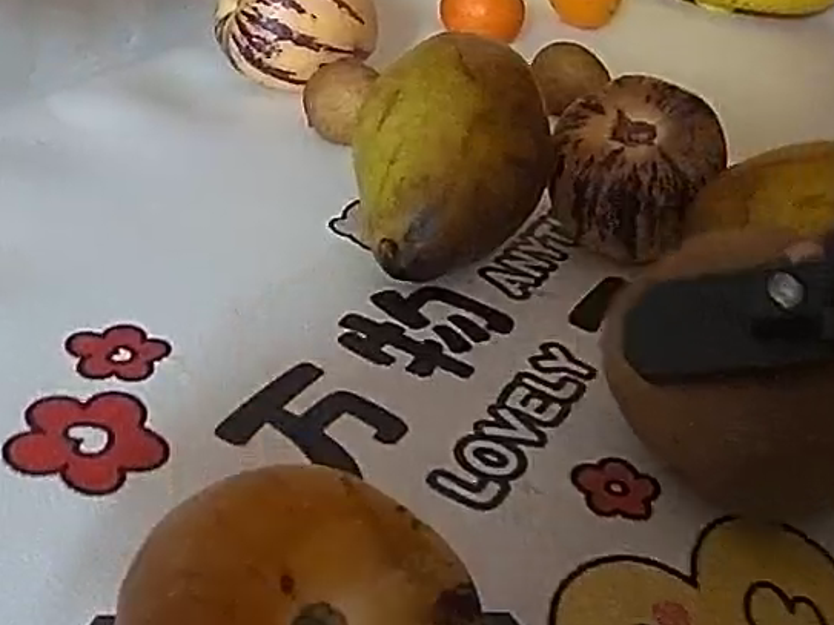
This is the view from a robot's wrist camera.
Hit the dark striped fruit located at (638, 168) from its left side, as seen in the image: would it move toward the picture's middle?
No.
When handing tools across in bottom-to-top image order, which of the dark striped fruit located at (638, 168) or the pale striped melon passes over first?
The dark striped fruit.
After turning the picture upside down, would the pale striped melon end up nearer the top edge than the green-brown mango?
No.
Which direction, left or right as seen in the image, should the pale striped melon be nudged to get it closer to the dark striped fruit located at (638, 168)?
Right.
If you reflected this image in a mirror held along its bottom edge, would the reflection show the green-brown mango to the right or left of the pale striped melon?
Right.
